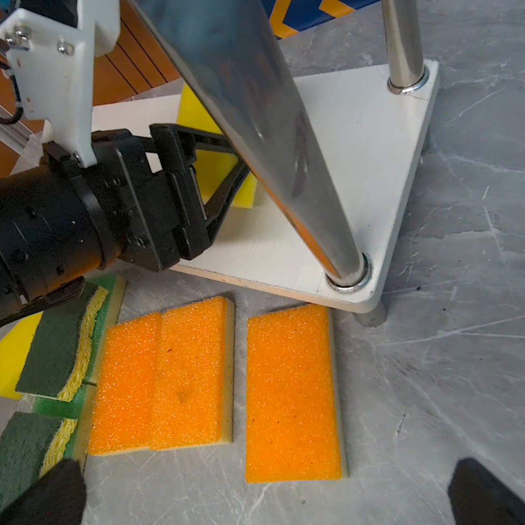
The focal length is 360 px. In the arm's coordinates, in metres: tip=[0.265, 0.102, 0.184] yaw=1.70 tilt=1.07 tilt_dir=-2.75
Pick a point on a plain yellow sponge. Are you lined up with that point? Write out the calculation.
Plain yellow sponge: at (296, 450)
Going straight down, the gripper lands at: (389, 491)
Offset right in the picture ≈ -0.053 m
Offset up in the picture ≈ 0.023 m
Picture right, in the arm's axes = (cos(yaw), sin(yaw)) = (cos(1.70), sin(1.70)) = (-0.129, 0.992)
Picture up, in the arm's axes = (-sin(yaw), cos(yaw)) = (-0.992, -0.129)
Move = offset right × picture right + offset up × picture up = -0.053 × (-0.129, 0.992) + 0.023 × (-0.992, -0.129) = (-0.016, -0.056) m
Goal = tip + move = (0.265, 0.102) + (-0.016, -0.056) = (0.249, 0.046) m
Length of the move = √((-0.016)² + (-0.056)²) = 0.058 m
Lined up (within 0.02 m)? 0.058 ≥ 0.02, so no
